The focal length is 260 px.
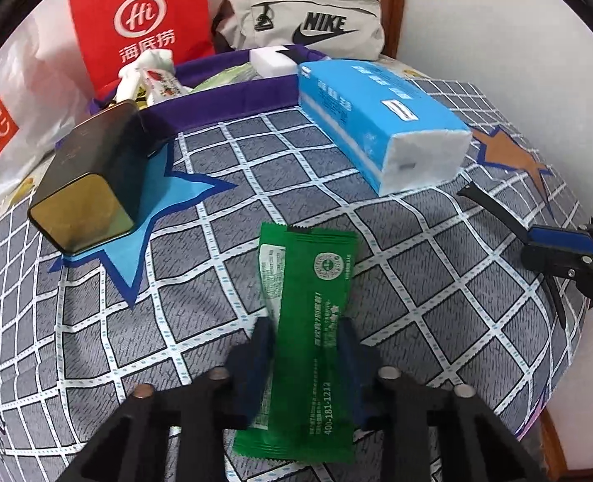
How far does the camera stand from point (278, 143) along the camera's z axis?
0.698 feet

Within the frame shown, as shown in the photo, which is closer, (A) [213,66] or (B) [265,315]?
(B) [265,315]

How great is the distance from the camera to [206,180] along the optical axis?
0.18 m

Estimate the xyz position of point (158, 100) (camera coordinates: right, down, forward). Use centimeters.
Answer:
(-14.1, -14.7, 20.5)

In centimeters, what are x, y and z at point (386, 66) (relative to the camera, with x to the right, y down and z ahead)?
(18.2, -36.7, 41.6)

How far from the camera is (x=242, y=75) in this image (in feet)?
0.78

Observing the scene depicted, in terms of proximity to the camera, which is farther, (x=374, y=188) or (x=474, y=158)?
(x=474, y=158)

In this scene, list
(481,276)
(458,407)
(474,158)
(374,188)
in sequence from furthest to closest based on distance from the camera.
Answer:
(474,158)
(374,188)
(481,276)
(458,407)

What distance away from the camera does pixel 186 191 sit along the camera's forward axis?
17.9cm

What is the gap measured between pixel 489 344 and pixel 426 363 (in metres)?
0.05

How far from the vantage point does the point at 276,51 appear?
0.917 feet

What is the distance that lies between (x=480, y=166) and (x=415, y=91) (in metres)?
0.10

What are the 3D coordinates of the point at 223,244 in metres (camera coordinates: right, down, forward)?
(-0.044, 0.002, 0.149)

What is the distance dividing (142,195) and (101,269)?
68 mm

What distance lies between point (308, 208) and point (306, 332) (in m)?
0.08

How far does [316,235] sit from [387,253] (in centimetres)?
4.5

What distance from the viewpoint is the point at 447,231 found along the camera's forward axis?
0.16 meters

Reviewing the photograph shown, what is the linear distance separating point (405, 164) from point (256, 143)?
0.13 meters

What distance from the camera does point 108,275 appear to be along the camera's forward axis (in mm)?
138

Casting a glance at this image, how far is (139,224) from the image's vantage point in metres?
0.16

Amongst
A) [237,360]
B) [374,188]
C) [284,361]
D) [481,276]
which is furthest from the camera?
[374,188]

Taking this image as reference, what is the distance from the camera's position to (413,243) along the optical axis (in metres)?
0.15
